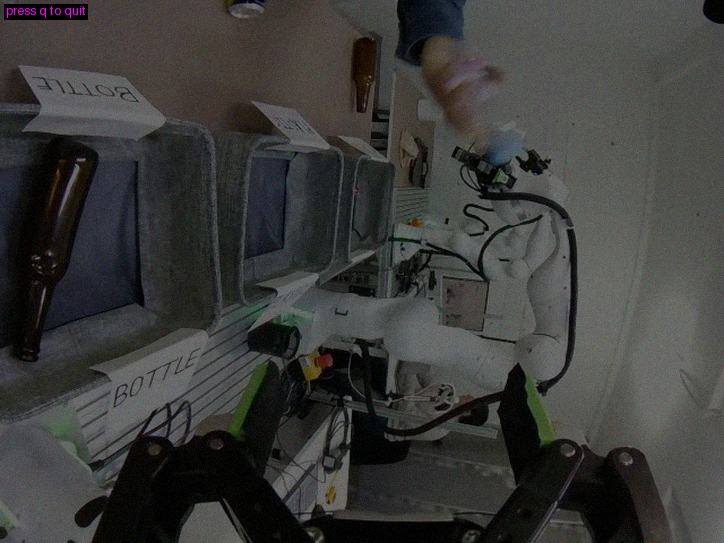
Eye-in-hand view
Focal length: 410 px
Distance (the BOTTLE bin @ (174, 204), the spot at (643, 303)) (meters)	3.47
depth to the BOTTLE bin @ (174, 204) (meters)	0.43
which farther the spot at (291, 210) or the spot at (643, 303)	spot at (643, 303)
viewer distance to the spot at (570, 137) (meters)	2.91
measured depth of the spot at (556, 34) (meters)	2.55
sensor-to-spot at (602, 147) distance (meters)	2.83
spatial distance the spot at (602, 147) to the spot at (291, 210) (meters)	3.10
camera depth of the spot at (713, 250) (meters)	1.79
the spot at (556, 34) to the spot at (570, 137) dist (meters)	0.86
